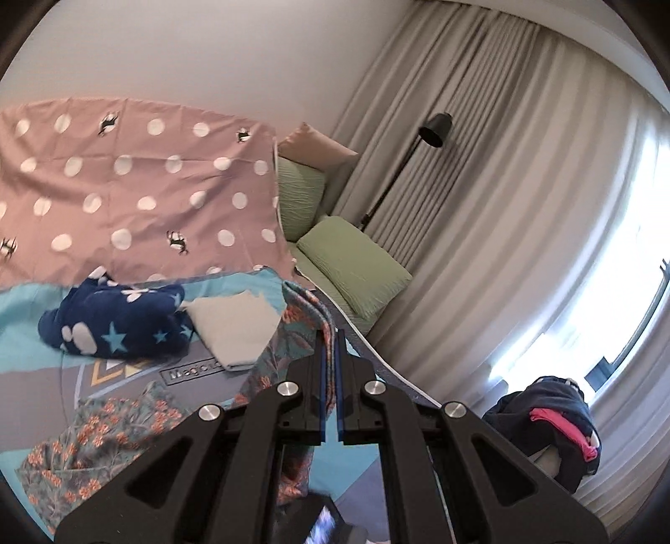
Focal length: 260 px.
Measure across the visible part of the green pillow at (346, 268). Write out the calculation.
Physical size ≈ 27.7 cm
Opposite edges: (332, 283), (373, 242)
Apparent size = sqrt((373 - 332)^2 + (283 - 242)^2) = 58 px
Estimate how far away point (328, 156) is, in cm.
128.2
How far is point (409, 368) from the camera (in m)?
1.320
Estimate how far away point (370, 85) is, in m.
1.265
